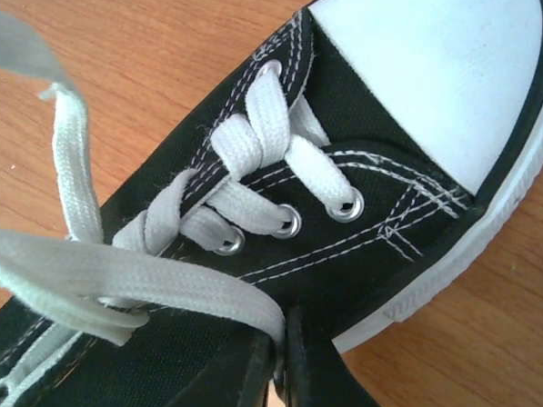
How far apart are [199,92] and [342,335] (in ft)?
0.360

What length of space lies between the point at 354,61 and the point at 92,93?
133mm

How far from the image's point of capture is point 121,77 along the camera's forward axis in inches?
6.46

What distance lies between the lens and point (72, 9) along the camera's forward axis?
181mm

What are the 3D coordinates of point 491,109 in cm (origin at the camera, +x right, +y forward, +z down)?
(5.1, 8.0, -2.2)

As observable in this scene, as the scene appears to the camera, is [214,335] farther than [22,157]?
No

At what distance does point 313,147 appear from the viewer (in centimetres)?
8.3

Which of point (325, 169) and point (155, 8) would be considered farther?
point (155, 8)

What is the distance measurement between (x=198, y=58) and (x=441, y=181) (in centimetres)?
11.4

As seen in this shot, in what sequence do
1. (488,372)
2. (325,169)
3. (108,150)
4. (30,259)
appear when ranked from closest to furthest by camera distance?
(30,259), (325,169), (488,372), (108,150)

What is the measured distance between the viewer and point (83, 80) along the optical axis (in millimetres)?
172

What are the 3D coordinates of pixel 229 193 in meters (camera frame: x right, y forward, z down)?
(-0.010, 0.083, -0.002)

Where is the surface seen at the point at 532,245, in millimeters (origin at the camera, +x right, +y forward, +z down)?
(77, 103, 13)

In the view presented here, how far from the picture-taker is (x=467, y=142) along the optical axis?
0.081 meters

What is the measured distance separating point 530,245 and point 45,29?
0.775 ft

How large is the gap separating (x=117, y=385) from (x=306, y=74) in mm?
97

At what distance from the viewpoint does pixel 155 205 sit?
0.276ft

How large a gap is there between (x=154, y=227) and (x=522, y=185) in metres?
0.087

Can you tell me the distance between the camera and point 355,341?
0.097 m

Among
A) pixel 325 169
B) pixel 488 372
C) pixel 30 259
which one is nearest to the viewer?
pixel 30 259

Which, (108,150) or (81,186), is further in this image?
(108,150)

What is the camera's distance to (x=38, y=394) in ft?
0.327

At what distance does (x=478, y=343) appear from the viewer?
0.105m
